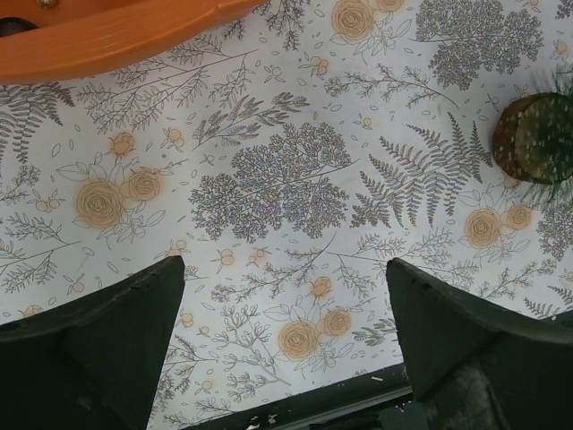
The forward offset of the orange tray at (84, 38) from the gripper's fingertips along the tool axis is 12 cm.
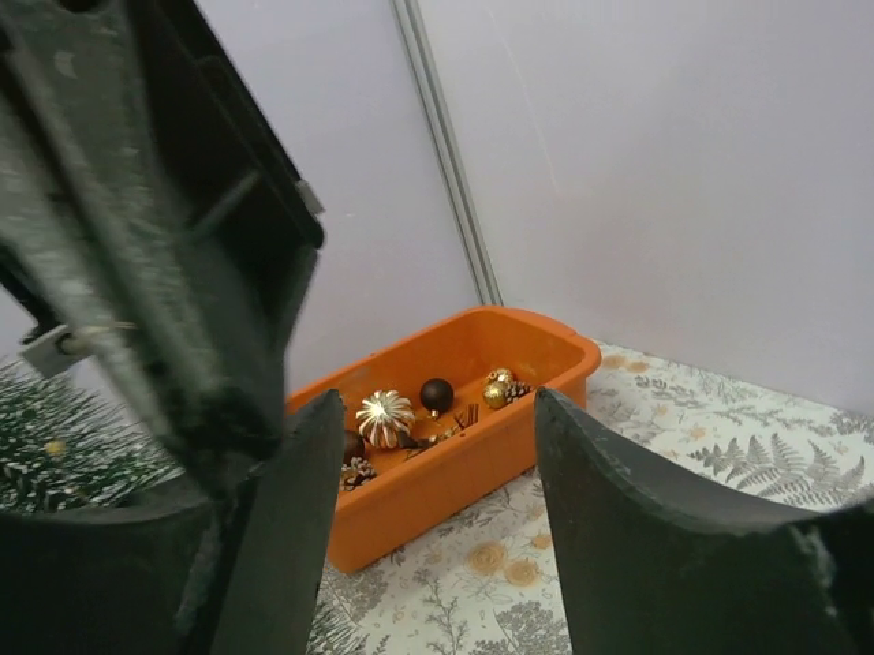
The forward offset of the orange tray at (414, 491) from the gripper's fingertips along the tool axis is 13 cm.
